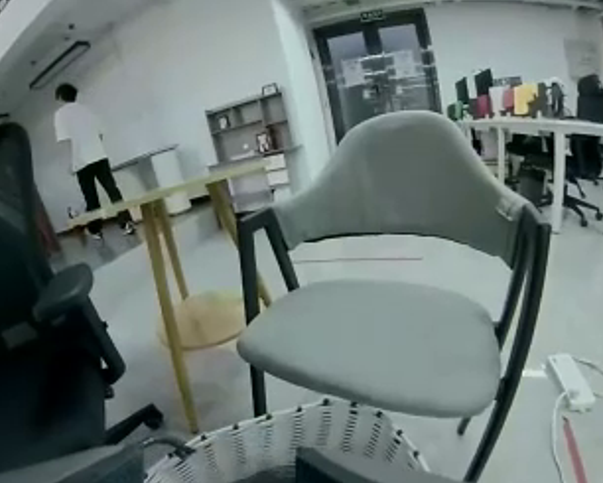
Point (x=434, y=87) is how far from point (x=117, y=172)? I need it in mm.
roughly 4656 millimetres
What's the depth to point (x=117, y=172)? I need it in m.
Estimated at 3.116 metres.
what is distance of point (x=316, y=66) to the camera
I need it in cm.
It's about 453.3 centimetres away.
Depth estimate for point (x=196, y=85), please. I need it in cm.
I'd estimate 299.5 centimetres.
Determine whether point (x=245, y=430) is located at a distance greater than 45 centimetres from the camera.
No.
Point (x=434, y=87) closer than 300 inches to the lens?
Yes.
